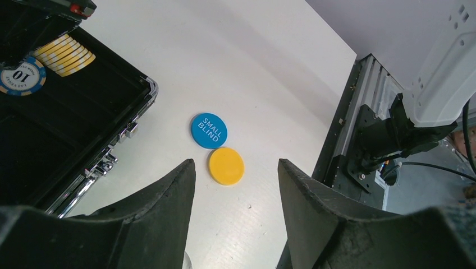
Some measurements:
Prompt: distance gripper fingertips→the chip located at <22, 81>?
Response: Approx. 22.0 cm.

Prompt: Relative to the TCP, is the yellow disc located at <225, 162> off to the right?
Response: No.

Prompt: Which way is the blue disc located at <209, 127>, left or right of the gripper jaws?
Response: Left.

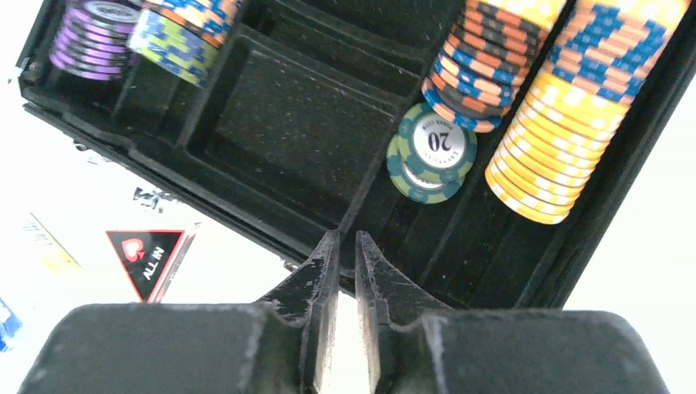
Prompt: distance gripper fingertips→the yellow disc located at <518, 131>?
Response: Approx. 8.7 cm.

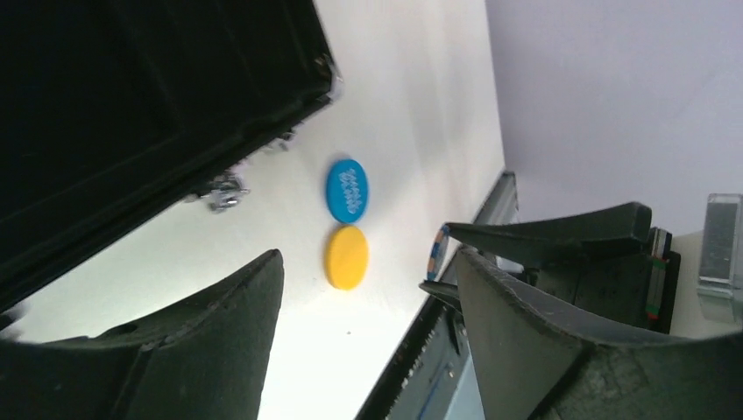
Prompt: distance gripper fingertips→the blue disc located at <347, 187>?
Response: Approx. 14.5 cm.

